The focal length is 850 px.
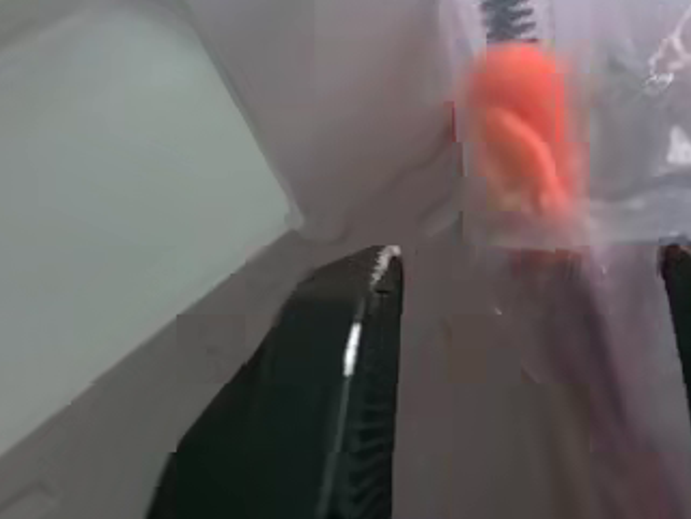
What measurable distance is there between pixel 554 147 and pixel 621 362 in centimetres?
2.9

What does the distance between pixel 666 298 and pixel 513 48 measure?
3.7 centimetres

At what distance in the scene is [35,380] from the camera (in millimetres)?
138

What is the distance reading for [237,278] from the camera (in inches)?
5.28

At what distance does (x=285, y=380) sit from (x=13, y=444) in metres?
0.073

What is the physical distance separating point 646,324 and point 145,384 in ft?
0.251

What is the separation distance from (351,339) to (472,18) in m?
0.063

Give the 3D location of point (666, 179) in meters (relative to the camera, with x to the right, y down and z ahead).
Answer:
(0.039, -0.010, 0.099)

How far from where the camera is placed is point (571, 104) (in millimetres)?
104

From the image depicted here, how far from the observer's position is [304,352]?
73 millimetres

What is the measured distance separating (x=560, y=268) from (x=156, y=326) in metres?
0.064

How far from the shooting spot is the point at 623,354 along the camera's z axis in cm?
10.4

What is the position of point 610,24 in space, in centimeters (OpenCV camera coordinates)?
(3.5, -3.1, 10.7)

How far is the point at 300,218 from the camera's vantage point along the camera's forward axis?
135 millimetres

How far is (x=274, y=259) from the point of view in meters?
0.135

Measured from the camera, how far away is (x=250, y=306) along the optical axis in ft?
0.451

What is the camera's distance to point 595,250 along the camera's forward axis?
99mm

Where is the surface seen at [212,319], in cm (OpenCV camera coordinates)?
(-2.0, 0.9, 13.6)
